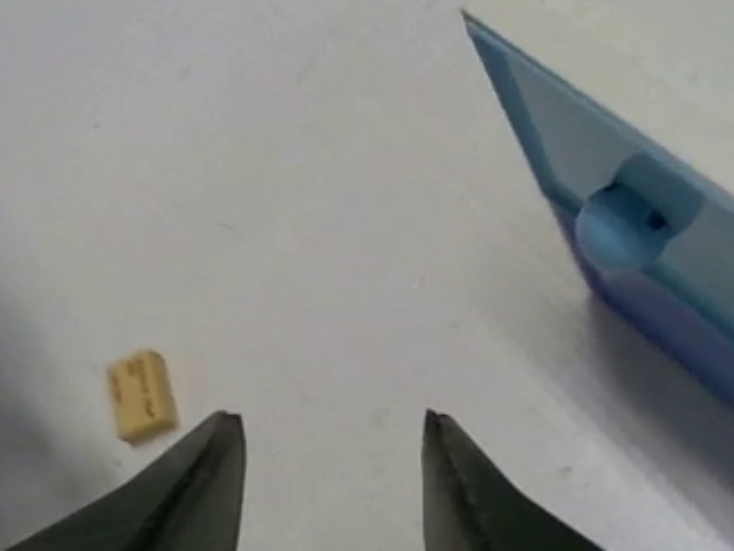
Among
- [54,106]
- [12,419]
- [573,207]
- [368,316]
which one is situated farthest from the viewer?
[54,106]

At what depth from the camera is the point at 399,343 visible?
0.327 metres

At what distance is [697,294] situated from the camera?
0.654 ft

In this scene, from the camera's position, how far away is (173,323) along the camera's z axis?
1.211 ft

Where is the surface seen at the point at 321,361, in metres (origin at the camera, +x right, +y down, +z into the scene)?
(-0.018, 0.033, 0.336)

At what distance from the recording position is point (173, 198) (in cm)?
39.4

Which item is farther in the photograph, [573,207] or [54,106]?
[54,106]

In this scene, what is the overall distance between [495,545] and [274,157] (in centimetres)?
30.8

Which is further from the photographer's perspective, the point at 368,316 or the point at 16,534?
the point at 16,534

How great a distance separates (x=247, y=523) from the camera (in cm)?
32.3

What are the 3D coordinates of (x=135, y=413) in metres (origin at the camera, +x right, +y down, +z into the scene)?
(-0.092, 0.055, 0.345)

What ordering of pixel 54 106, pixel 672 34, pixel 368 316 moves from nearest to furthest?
pixel 672 34
pixel 368 316
pixel 54 106

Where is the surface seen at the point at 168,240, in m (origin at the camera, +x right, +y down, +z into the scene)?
(-0.087, -0.015, 0.387)

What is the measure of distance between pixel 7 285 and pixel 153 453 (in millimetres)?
125

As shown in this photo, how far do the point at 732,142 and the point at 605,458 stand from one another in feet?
0.543

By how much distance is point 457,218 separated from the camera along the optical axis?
1.109ft

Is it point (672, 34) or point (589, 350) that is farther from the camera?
point (589, 350)

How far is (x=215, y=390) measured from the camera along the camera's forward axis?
34.9 cm

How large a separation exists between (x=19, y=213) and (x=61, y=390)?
0.101 metres

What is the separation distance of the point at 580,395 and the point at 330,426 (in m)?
0.093

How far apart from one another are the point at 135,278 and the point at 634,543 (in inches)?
9.21

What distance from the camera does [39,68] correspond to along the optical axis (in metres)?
0.461

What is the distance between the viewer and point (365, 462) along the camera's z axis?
0.315 m
